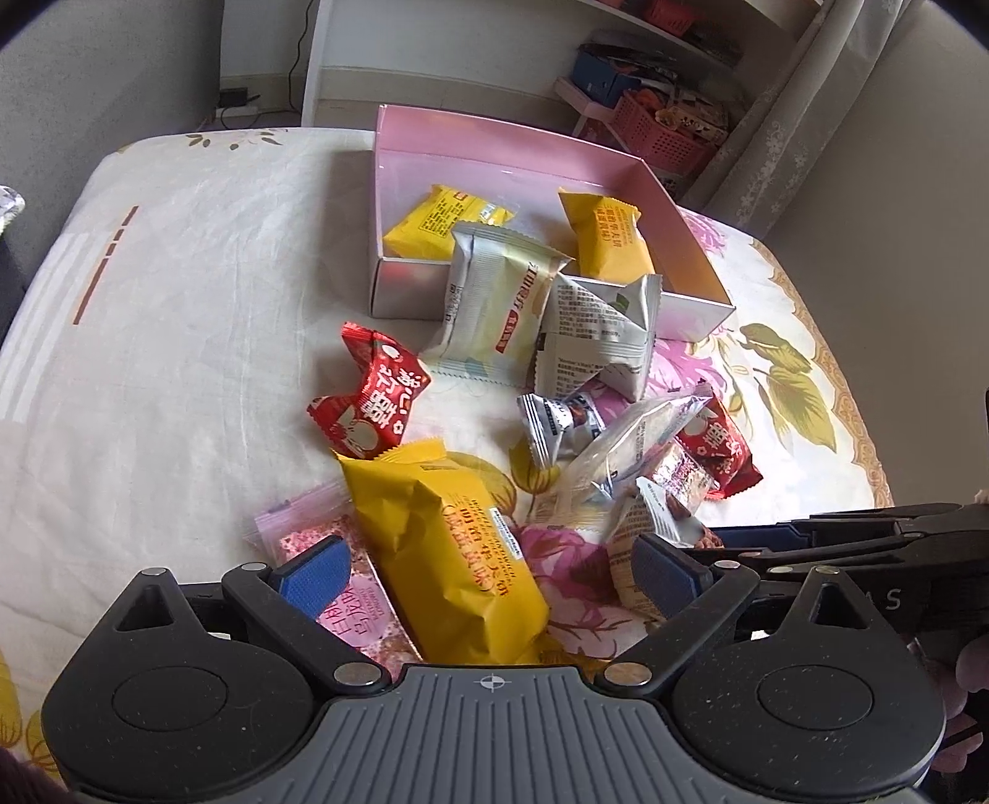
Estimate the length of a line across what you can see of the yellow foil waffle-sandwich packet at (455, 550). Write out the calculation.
Actual size ≈ 5.0 cm
Opposite edges: (384, 587), (499, 529)
Apparent size = √((499 - 384)² + (587 - 529)²) = 129 px
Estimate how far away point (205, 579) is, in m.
0.163
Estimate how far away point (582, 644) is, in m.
0.202
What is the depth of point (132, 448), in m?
0.173
